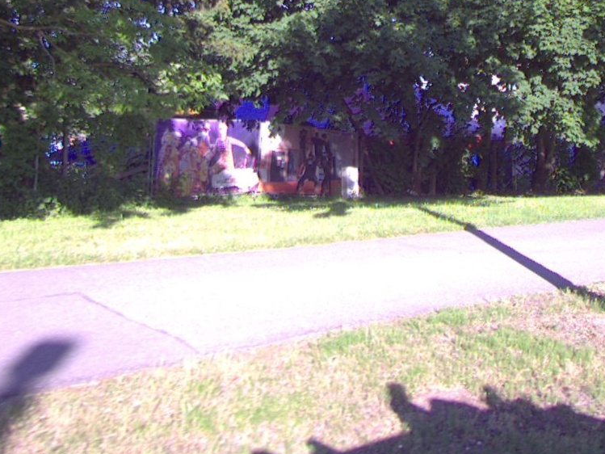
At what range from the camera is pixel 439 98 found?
21244mm

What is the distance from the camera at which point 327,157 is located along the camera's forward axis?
2150cm

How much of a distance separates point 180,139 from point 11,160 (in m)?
4.62

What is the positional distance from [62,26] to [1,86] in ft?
6.88

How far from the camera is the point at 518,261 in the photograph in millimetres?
8757

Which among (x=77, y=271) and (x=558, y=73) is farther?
(x=558, y=73)

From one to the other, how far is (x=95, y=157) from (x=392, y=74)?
21.8ft

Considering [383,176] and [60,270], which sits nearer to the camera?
[60,270]

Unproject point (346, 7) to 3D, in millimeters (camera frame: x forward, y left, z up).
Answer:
(17175, -953, 4608)

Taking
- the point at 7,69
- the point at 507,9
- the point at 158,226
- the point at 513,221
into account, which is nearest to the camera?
the point at 158,226

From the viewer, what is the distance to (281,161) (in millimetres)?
20579

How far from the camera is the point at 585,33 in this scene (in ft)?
61.1

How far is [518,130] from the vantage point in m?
20.6

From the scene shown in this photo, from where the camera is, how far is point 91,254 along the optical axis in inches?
311

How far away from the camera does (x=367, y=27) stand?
17805 mm

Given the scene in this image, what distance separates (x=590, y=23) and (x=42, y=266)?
15200 millimetres

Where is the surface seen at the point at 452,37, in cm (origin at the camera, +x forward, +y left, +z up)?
(1854, -354, 427)

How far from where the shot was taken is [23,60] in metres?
14.1

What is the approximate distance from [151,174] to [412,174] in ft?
27.2

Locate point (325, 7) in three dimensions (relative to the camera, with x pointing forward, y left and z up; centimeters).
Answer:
(1744, -53, 468)

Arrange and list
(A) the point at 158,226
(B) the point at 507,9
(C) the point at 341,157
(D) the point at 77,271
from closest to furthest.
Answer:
(D) the point at 77,271
(A) the point at 158,226
(B) the point at 507,9
(C) the point at 341,157

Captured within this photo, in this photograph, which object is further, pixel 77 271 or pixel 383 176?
pixel 383 176

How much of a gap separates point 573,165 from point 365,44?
537 inches
